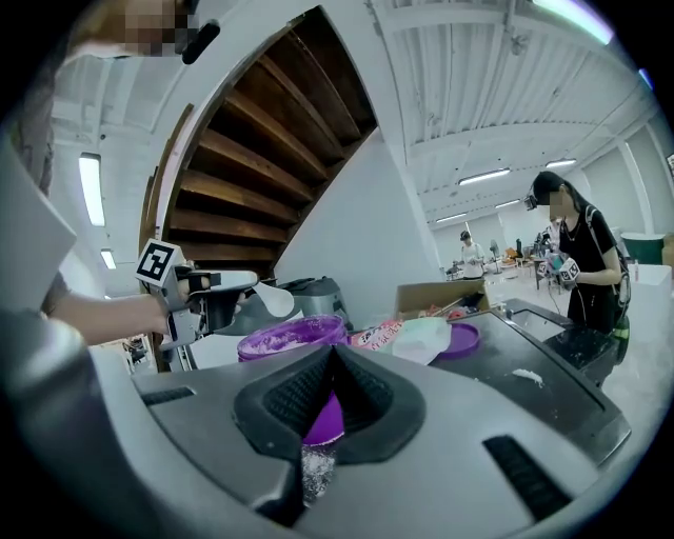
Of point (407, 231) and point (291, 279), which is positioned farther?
point (291, 279)

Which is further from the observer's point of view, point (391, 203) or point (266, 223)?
point (266, 223)

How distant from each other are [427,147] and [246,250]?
2653mm

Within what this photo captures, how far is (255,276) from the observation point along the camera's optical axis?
0.820 ft

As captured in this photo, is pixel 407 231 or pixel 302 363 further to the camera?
pixel 407 231

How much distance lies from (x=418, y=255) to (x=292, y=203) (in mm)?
1353

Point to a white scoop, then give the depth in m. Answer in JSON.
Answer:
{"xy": [277, 299], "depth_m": 0.258}

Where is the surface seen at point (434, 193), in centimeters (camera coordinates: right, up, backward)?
(230.5, 178.7, -330.0)

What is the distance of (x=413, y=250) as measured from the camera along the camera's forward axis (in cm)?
135.3

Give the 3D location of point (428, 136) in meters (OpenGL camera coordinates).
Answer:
(1.212, 1.781, -1.627)

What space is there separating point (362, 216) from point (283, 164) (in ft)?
2.794

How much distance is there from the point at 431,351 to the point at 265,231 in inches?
64.69

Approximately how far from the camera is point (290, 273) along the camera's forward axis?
182.5cm

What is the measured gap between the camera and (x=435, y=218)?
381.6 cm

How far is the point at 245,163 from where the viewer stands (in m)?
0.863

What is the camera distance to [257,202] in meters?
1.198

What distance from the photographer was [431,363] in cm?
28.7

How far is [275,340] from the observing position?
275 millimetres
